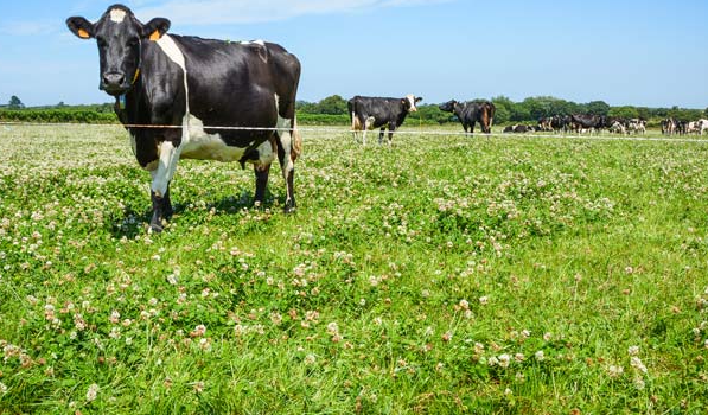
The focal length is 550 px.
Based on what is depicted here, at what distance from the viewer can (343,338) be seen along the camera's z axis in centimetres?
451

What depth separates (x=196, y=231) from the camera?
7.99m

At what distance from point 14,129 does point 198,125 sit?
5069cm

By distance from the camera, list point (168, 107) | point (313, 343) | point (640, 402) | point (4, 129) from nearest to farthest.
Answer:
point (640, 402), point (313, 343), point (168, 107), point (4, 129)

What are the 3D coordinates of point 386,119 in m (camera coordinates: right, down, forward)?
(1.92, -5.37, 33.62)

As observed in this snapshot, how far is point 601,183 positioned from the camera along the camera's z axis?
1268cm

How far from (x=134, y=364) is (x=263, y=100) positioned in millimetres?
6738

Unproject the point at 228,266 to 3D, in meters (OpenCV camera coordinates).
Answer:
(-1.33, 0.62, 5.77)

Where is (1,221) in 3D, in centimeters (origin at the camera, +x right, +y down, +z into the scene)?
(-517, 20, 801)

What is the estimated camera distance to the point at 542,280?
6058 mm

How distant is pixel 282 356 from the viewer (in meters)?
4.18

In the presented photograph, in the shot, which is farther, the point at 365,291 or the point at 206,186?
the point at 206,186

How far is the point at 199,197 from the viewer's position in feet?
35.7

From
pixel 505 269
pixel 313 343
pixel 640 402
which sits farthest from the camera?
pixel 505 269

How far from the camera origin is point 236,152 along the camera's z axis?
32.1 feet

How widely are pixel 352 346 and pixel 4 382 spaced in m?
2.47

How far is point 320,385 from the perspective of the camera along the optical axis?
3.81 m

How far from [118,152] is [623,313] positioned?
22012mm

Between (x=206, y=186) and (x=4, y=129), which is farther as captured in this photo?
(x=4, y=129)

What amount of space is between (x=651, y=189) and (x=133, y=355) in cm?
1169

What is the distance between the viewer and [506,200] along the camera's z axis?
935 cm

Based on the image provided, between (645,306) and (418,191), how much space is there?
19.2 feet

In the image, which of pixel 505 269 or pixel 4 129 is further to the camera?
pixel 4 129
